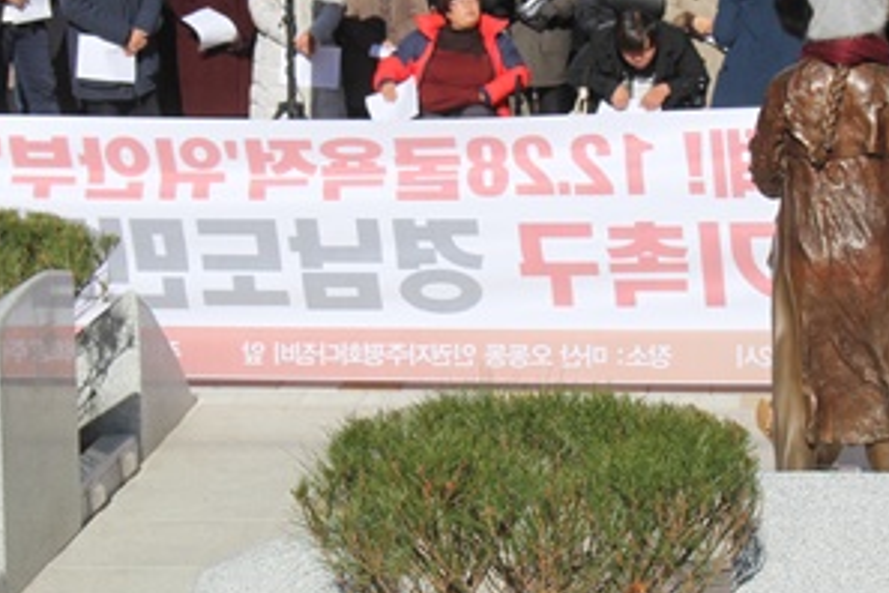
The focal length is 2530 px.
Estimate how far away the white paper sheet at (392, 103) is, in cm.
1184.4
